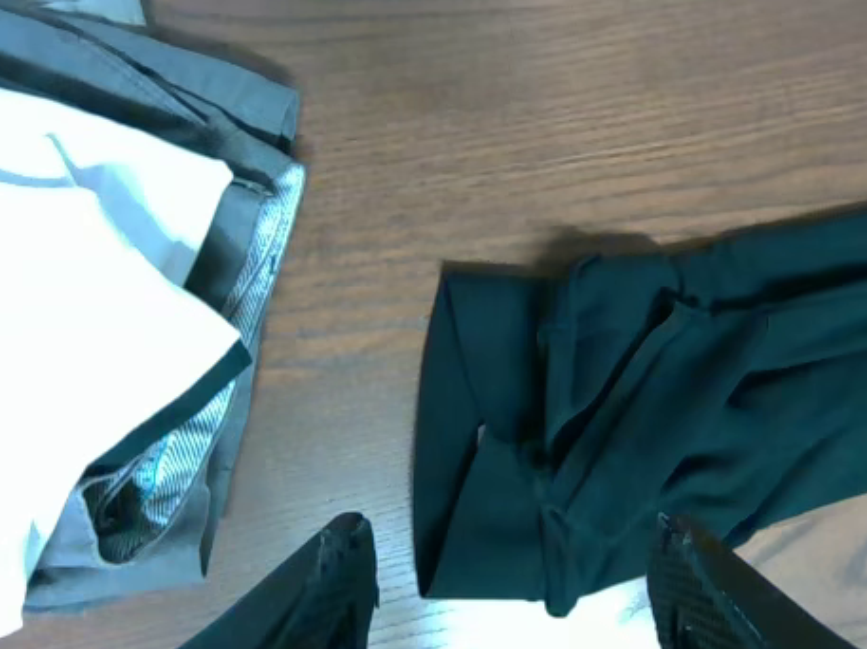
Input: The dark fabric at pixel (x=729, y=382), left of the hand or right of it?
Output: right
Input: Report the distance the dark fabric at pixel (x=729, y=382) lies ahead of the fingertips along the gripper's heading. A rough figure will do.
Output: 0.24 m
